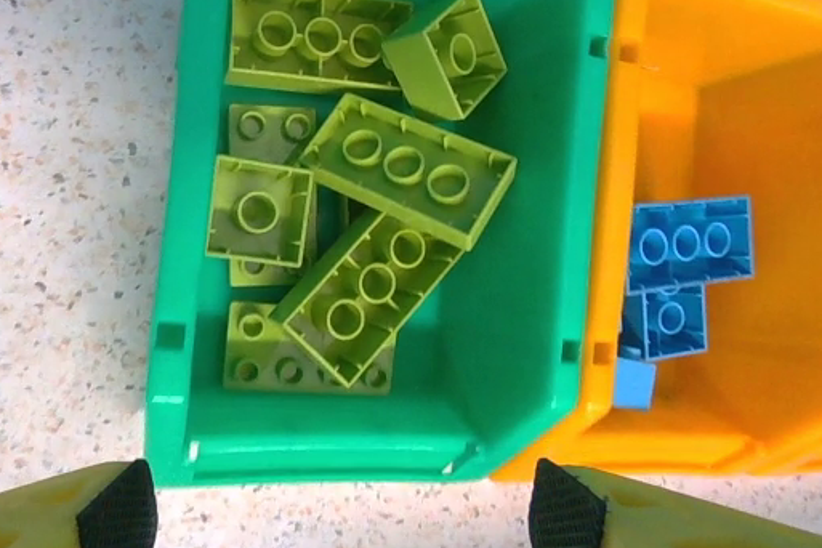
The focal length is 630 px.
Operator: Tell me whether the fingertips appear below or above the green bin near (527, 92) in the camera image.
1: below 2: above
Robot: 1: below
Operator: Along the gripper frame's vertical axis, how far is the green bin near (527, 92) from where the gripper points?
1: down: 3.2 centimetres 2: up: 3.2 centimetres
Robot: 2: up: 3.2 centimetres
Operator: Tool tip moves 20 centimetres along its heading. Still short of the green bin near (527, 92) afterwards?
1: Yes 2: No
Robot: 2: No
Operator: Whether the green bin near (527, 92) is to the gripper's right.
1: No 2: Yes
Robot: 2: Yes
